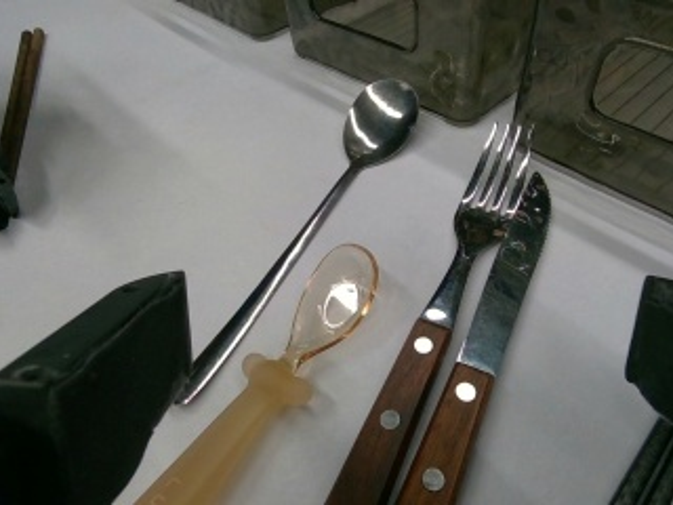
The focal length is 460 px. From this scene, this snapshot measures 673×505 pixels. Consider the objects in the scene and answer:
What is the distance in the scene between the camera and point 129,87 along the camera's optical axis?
314 mm

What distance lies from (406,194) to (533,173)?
0.191 ft

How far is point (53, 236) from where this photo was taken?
0.222 m

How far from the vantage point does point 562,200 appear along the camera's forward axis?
0.630 ft

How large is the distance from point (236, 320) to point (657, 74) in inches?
10.07

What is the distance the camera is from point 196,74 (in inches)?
12.37

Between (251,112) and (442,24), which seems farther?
(251,112)

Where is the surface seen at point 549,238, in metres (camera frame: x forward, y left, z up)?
(0.180, -0.086, 0.005)

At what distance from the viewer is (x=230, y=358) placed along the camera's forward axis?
16.6cm

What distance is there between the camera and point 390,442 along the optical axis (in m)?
0.129

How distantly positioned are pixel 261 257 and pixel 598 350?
0.131m

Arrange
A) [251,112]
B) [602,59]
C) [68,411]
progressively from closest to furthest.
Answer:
[68,411] → [602,59] → [251,112]

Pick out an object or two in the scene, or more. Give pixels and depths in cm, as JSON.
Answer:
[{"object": "knife", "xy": [505, 306], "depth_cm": 15.8}, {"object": "amber spoon", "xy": [322, 316], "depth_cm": 16.4}, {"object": "fork", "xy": [461, 261], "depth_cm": 17.4}]

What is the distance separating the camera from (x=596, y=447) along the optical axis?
128mm

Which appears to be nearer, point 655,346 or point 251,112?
point 655,346

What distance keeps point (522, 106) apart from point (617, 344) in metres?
0.109

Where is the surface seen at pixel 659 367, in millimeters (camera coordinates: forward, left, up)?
(77, -57, -20)

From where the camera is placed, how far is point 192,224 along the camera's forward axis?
0.702ft
